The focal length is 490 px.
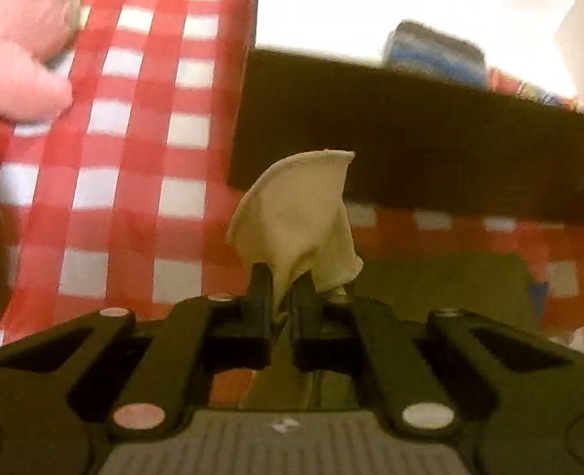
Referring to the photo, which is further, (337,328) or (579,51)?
(579,51)

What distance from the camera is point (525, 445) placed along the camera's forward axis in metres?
0.055

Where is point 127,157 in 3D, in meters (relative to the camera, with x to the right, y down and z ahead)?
(-0.106, -0.049, 0.301)

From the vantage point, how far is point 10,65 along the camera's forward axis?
9.76 inches

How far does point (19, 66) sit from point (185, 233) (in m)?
0.146

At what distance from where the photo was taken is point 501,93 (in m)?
0.224

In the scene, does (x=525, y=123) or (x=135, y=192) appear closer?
(x=525, y=123)

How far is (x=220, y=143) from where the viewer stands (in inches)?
12.73

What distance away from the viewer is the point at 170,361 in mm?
78

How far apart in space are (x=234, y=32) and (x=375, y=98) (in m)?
0.198

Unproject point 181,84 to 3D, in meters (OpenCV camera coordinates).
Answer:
(-0.081, -0.110, 0.340)

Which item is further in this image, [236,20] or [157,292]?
[236,20]

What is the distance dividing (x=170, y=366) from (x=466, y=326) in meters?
0.055

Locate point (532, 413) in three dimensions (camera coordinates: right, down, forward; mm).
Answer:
(34, 26, 61)

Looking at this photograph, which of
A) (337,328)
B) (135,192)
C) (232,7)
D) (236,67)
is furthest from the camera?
(232,7)

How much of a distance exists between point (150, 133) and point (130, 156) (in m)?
0.023

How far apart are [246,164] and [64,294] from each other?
0.427 feet

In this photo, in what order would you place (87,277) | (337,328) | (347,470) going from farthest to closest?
(87,277)
(337,328)
(347,470)

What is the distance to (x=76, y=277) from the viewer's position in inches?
10.33

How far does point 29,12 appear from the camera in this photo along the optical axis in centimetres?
24.1

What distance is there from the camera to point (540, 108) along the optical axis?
9.12 inches

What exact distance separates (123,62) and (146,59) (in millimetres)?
18

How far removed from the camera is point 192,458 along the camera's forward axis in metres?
0.057
